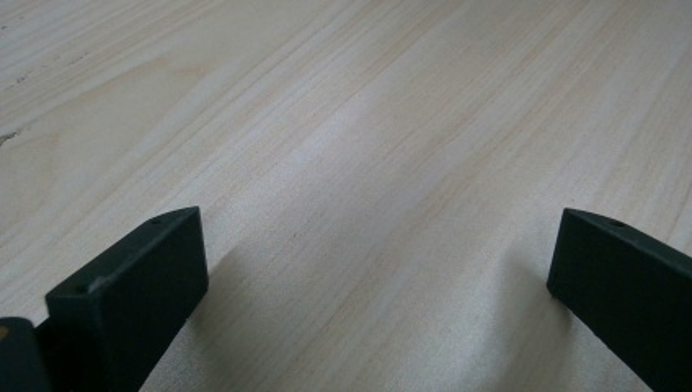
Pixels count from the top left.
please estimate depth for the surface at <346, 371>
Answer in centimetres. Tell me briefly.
From the lens, the surface at <346, 371> is about 8.9 cm away.
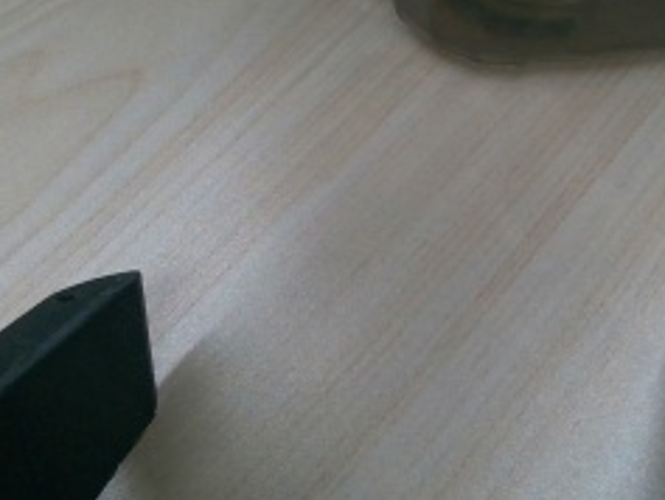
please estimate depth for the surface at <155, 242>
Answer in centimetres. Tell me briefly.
From the lens, the surface at <155, 242> is about 11.4 cm away.
